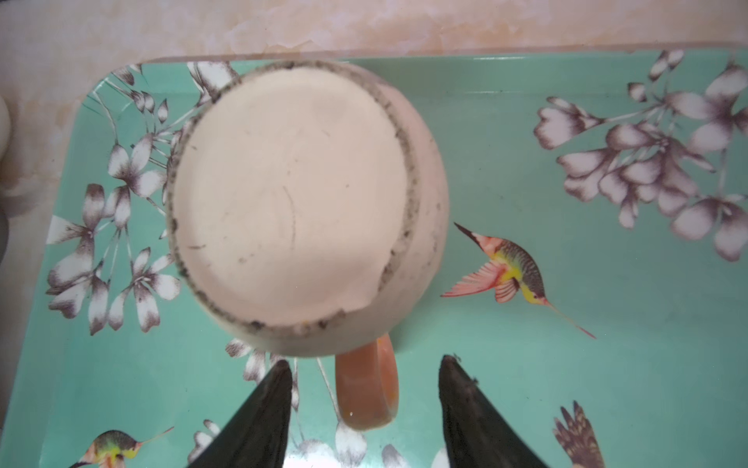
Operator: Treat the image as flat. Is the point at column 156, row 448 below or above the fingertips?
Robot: Below
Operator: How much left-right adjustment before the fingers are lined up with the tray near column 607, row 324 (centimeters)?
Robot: Right 12.4 centimeters
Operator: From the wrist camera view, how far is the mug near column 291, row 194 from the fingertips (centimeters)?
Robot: 6.6 centimeters
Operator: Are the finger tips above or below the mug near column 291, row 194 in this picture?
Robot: Below
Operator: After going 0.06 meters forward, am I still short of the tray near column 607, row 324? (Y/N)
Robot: N
